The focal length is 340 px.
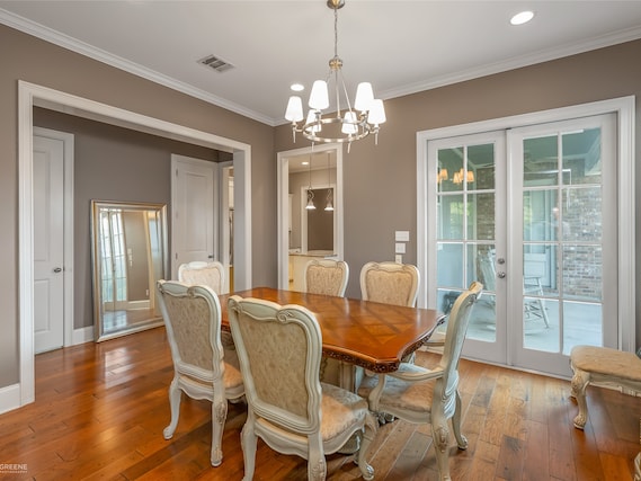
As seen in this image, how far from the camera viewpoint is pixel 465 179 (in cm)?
346

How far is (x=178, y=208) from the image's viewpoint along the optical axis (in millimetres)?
4786

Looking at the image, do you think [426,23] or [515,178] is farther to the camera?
[515,178]

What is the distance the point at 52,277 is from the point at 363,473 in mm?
3745

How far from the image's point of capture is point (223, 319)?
6.87 ft

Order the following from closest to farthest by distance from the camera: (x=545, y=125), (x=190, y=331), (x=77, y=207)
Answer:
(x=190, y=331), (x=545, y=125), (x=77, y=207)

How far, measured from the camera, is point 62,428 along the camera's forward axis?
2151 millimetres

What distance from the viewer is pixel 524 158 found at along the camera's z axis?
10.4 ft

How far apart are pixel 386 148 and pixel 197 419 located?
10.3ft

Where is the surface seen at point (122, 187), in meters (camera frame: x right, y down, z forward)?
(-2.51, -0.67, 4.16)

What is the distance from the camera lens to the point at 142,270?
14.2 ft

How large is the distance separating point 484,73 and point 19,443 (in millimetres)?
4567

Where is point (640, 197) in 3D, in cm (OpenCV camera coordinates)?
(242, -33, 268)

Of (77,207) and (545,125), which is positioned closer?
(545,125)

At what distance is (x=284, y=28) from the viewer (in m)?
2.53

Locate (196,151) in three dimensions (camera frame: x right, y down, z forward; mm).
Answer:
(-1891, -1352, 5059)

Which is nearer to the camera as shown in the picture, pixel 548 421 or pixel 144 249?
pixel 548 421

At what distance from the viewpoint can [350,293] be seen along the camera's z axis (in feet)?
13.4

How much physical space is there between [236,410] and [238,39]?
2841 millimetres

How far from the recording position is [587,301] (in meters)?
2.95

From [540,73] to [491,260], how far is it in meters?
1.70

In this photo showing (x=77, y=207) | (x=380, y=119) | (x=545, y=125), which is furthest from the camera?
(x=77, y=207)

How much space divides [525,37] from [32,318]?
438cm
